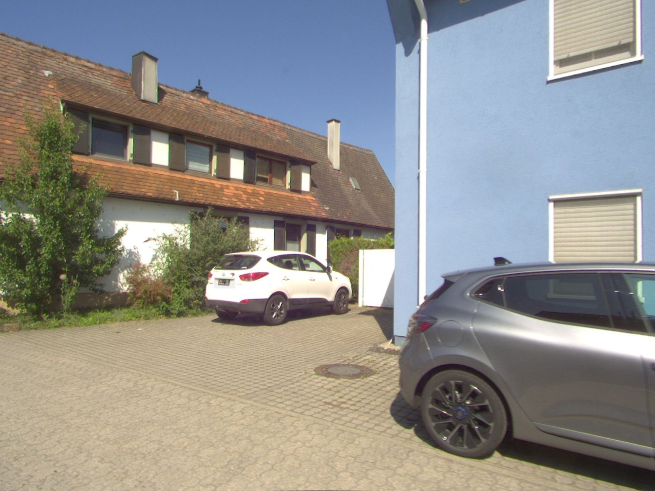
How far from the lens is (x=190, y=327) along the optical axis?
8.63 m

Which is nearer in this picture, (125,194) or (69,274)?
(69,274)

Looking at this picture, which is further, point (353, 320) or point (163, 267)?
point (163, 267)

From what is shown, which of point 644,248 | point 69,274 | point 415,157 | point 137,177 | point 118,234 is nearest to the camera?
point 644,248

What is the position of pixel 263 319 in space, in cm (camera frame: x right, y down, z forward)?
(-158, 177, 989)

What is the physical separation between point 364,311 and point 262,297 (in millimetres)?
4143

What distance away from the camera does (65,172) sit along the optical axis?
902 cm

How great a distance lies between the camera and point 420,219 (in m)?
6.38

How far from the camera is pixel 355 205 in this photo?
1878 centimetres

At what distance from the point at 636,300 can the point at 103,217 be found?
11.4m

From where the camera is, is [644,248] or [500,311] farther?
[644,248]

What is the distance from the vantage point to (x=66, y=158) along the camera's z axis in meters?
9.07

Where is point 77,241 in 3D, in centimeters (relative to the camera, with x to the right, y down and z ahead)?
(-631, -10, 1001)

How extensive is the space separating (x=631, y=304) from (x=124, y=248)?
10.6 meters

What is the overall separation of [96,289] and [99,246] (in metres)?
1.11

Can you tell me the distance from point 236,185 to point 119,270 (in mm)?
4917

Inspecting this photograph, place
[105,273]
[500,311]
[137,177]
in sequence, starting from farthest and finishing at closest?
[137,177] > [105,273] > [500,311]

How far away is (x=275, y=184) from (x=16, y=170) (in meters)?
8.37

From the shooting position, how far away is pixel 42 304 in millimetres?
9087

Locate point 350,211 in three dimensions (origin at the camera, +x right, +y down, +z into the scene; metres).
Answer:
(1.02, -1.46, 18.04)

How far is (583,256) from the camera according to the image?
17.0 feet

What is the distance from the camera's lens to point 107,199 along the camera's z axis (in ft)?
35.1

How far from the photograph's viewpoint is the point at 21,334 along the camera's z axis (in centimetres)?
745
